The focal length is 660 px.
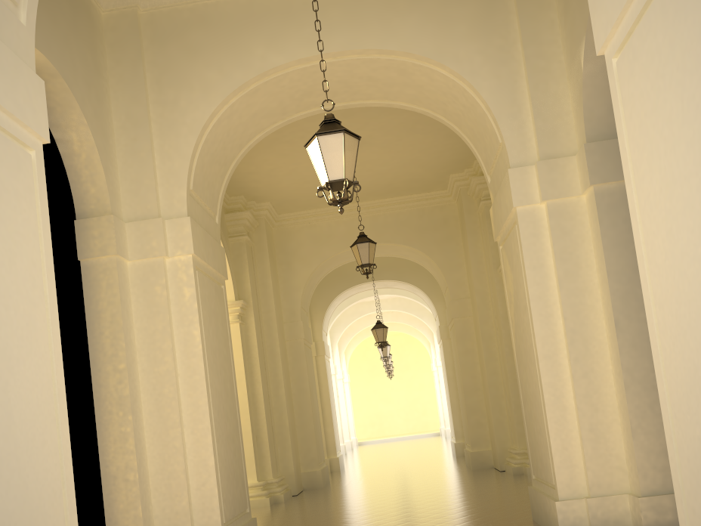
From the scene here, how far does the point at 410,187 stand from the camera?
51.1 ft

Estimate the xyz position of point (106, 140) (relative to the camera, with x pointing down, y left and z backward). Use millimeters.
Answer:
(-1308, 2654, -7483)

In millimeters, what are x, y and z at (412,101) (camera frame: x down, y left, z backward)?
(-2029, -788, -8918)

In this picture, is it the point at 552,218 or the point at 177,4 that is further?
the point at 177,4

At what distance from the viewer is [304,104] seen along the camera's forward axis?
8.92m

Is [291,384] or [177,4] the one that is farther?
[291,384]

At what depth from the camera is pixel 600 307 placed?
6.93 meters

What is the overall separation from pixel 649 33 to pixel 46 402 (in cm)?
390

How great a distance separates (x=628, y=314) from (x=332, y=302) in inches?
570

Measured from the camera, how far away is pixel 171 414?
7.01 metres

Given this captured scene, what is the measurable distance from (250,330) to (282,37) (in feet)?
24.3

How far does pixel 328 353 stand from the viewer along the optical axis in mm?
20948

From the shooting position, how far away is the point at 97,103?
743 cm

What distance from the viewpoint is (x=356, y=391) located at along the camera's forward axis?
137 ft

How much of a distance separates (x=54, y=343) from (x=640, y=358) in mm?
5311

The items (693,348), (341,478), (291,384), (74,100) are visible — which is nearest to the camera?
(693,348)

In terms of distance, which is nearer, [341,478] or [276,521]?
[276,521]

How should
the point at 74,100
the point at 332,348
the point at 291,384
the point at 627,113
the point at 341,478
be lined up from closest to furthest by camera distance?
the point at 627,113
the point at 74,100
the point at 291,384
the point at 341,478
the point at 332,348

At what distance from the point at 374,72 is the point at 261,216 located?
7.53 meters

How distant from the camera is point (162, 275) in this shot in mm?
7367

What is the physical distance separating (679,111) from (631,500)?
448 cm

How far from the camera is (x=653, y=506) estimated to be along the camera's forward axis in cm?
612

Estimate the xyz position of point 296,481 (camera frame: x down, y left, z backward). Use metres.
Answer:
(4.83, 1.21, -14.21)
